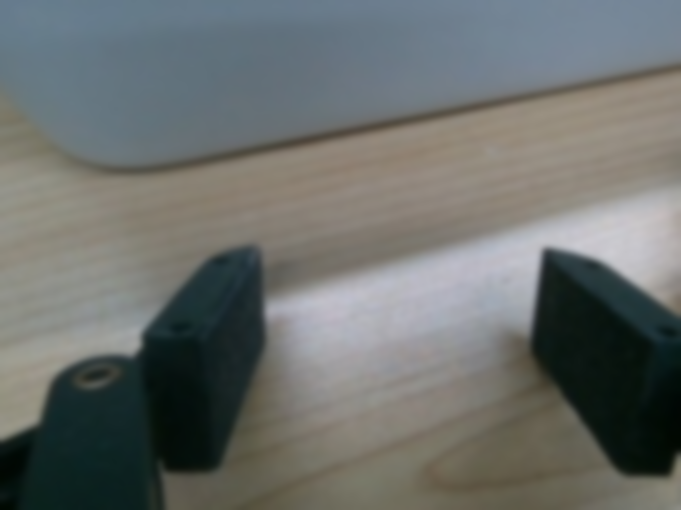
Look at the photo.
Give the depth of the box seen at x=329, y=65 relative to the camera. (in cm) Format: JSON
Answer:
{"value_cm": 11.2}
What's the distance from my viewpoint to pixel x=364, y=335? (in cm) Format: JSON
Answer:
{"value_cm": 10.8}
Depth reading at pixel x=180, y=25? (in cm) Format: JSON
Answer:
{"value_cm": 9.4}
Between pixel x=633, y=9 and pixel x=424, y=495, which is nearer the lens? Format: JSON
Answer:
{"value": "pixel x=424, y=495"}
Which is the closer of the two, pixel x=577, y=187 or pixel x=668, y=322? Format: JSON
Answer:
{"value": "pixel x=668, y=322"}
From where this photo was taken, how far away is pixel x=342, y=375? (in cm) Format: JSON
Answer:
{"value_cm": 10.4}
